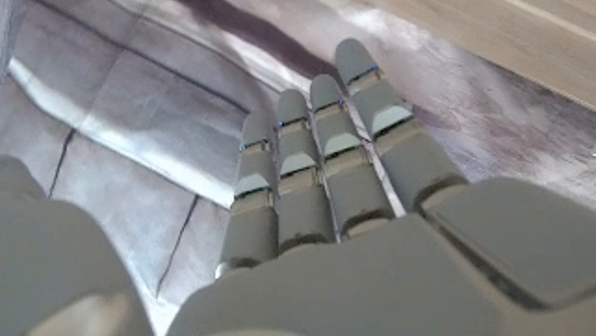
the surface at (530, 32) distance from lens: 16.1 inches
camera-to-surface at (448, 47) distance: 21.5 inches
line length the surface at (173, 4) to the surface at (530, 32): 16.5 inches
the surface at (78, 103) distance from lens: 20.7 inches
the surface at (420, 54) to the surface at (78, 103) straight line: 17.9 inches
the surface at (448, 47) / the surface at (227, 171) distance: 12.6 inches
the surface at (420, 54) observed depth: 22.0 inches
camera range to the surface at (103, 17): 21.3 inches
